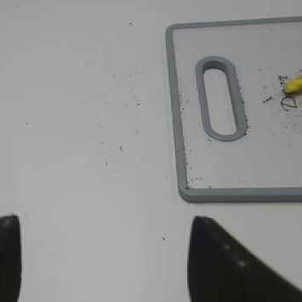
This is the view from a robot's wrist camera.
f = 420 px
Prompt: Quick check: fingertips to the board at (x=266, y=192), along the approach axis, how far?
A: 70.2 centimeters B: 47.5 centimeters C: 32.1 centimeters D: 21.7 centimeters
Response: D

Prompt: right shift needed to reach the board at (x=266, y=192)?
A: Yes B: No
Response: A

